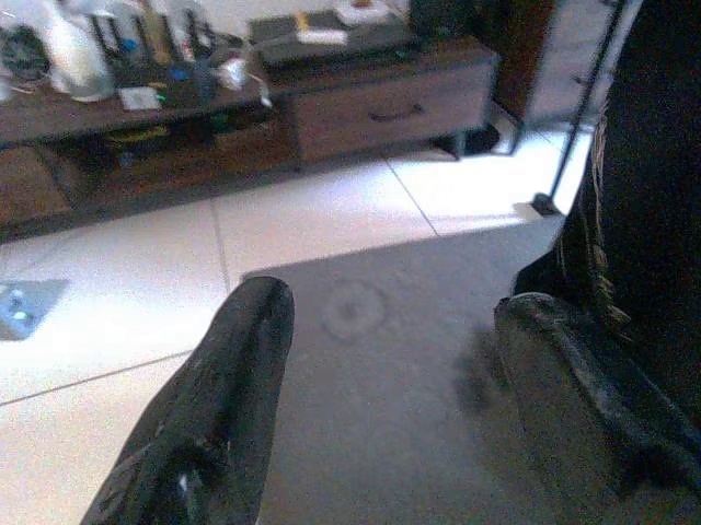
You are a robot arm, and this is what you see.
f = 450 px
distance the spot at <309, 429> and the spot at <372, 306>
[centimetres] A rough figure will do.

Close to 18 cm.

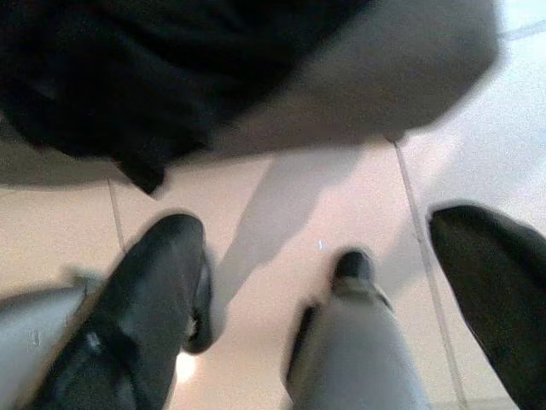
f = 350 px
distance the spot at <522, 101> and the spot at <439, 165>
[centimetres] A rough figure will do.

Close to 16 cm.

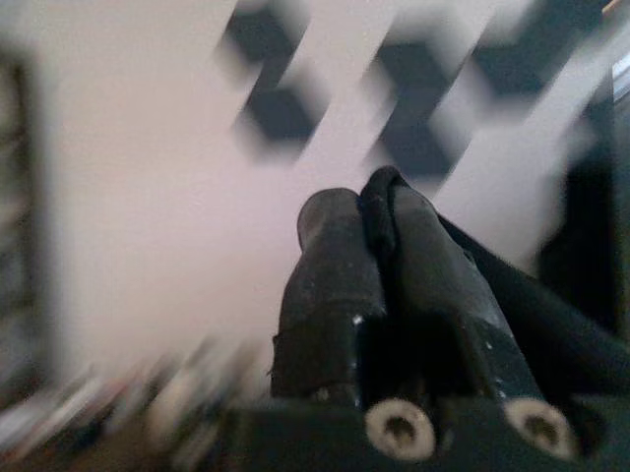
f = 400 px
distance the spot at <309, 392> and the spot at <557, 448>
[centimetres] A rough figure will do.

Close to 4 cm.

